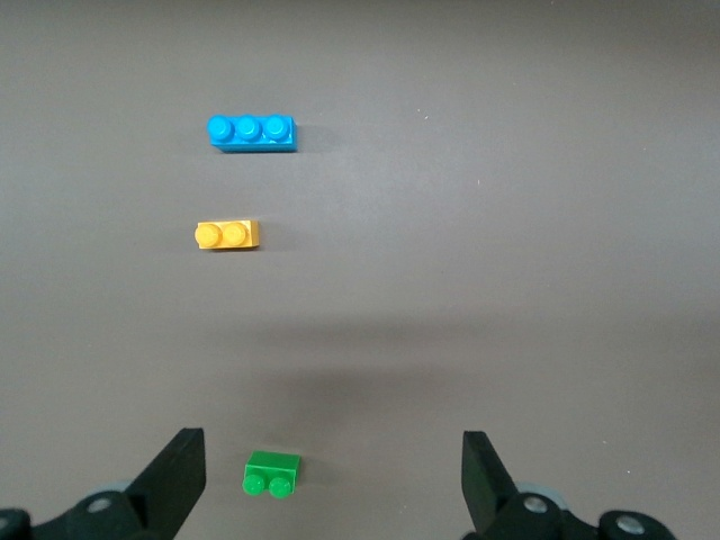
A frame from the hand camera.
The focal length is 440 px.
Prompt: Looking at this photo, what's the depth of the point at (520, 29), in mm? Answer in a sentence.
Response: From the viewpoint of this photo, the point at (520, 29) is 525 mm away.

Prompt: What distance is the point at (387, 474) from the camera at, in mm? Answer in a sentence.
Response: The range from the camera to the point at (387, 474) is 572 mm.

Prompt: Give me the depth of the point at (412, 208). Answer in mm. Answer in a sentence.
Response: From the viewpoint of this photo, the point at (412, 208) is 543 mm away.

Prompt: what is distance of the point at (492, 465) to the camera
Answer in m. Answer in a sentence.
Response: The range from the camera to the point at (492, 465) is 0.122 m.

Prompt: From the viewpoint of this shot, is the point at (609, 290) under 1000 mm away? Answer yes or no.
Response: yes

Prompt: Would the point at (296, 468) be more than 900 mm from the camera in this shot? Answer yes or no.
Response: no

